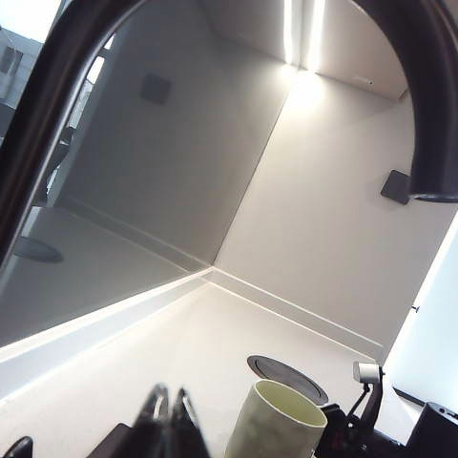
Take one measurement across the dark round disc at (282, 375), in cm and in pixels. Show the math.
Physical size ≈ 16.5 cm
Edges: (248, 358), (327, 397)
Size in pixels = sqrt((327 - 248)^2 + (397 - 358)^2) = 88 px
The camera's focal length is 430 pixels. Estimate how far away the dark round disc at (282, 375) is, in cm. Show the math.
Distance = focal length * physical size / size in pixels = 430 * 16.5 / 88 = 80.6 cm
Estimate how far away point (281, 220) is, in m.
1.390
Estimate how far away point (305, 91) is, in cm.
138.2
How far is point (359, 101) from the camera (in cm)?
134.4
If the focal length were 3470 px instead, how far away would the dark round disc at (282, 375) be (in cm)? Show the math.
Distance = focal length * physical size / size in pixels = 3470 * 16.5 / 88 = 650.6 cm
